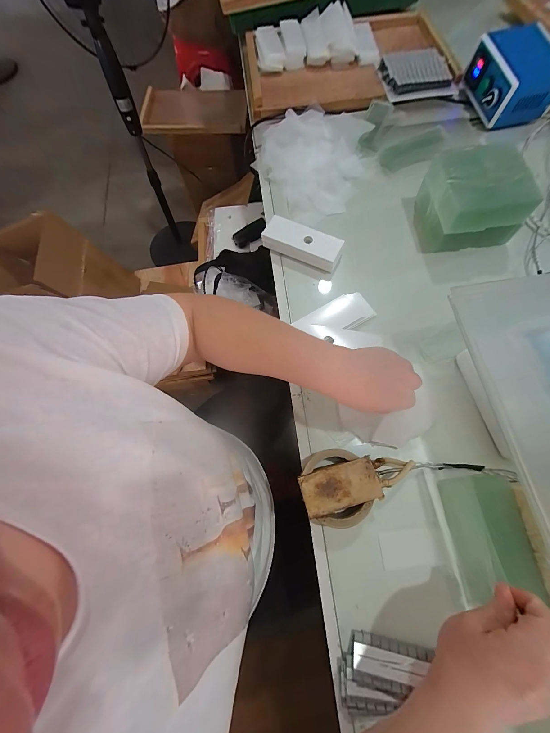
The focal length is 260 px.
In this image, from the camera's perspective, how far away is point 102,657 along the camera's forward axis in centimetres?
16.2

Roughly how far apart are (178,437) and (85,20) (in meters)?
1.25

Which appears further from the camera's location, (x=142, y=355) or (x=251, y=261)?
(x=251, y=261)

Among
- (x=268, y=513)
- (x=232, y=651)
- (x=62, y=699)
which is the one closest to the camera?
(x=62, y=699)

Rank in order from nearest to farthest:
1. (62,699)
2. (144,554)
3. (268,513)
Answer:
(62,699) → (144,554) → (268,513)

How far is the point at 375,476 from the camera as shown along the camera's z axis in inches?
13.10

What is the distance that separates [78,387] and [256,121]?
2.362ft

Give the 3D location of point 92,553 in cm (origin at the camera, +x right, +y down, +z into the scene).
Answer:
(-12.7, 13.1, 18.1)

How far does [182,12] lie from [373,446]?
1.94 meters

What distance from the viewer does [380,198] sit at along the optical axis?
532 millimetres

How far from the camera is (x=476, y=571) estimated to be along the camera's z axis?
309 mm

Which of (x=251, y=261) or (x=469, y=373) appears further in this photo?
(x=251, y=261)

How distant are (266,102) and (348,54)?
0.24 meters

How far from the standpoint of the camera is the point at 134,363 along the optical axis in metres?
0.26

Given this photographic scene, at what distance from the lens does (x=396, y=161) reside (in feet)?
1.78

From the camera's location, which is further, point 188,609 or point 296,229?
point 296,229

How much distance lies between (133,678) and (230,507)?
136 mm

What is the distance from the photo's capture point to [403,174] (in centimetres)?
54.3

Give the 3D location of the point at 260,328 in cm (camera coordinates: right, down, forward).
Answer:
(-1.6, -4.5, 30.6)

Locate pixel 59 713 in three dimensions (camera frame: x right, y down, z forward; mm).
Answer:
(-114, 184, 137)

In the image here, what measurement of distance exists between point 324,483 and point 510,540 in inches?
9.09

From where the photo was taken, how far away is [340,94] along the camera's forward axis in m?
0.61

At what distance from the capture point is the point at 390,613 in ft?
1.04
